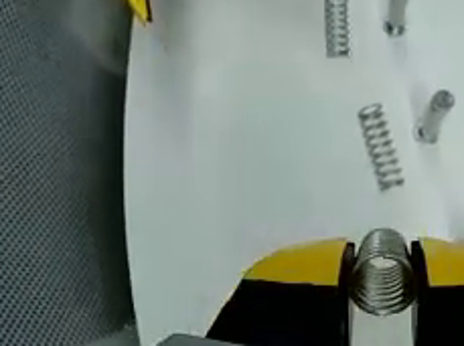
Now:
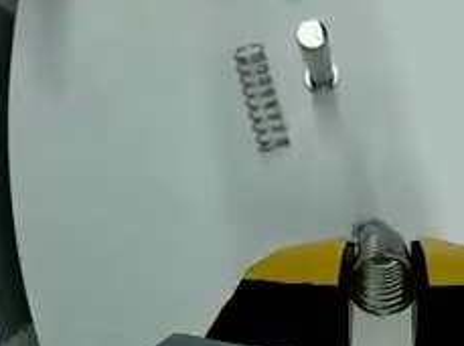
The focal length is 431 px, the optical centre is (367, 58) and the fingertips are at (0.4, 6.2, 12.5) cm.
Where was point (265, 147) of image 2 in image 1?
[385, 186]
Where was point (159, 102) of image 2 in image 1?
[290, 150]
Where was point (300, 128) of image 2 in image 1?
[410, 170]
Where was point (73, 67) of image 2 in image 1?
[197, 122]
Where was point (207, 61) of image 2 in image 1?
[332, 118]
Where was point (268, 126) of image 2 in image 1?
[388, 169]
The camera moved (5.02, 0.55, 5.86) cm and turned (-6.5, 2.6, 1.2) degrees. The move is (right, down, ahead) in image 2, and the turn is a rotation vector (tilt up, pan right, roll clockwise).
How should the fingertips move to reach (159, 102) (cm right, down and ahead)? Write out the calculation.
In image 1: (290, 150)
Lens distortion: too large to triangulate
Depth ≈ 20.6 cm
Right of the camera ≈ -10.9 cm
Down from the camera ≈ 2.3 cm
Offset = (right, down, depth) - fingertips = (-10.9, 2.3, 20.6) - (0.4, 6.2, 12.5) = (-11.3, -3.9, 8.1) cm
Would closing now pinch that exact spot? no
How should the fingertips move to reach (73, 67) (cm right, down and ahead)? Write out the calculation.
In image 1: (197, 122)
Lens distortion: too large to triangulate
Depth ≈ 21.0 cm
Right of the camera ≈ -17.2 cm
Down from the camera ≈ 0.6 cm
Offset = (right, down, depth) - fingertips = (-17.2, 0.6, 21.0) - (0.4, 6.2, 12.5) = (-17.6, -5.6, 8.5) cm
Would closing now pinch that exact spot? no
